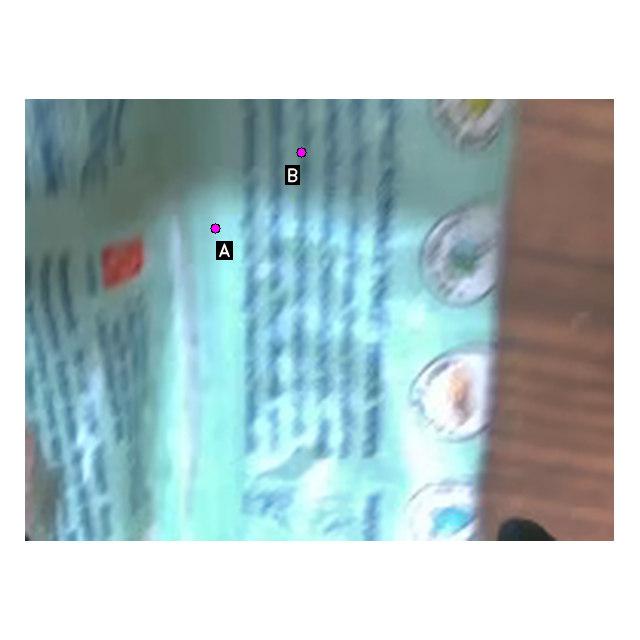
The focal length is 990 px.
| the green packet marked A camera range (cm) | 12.1 |
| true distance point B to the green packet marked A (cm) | 1.4 |
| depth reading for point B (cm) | 11.8 |
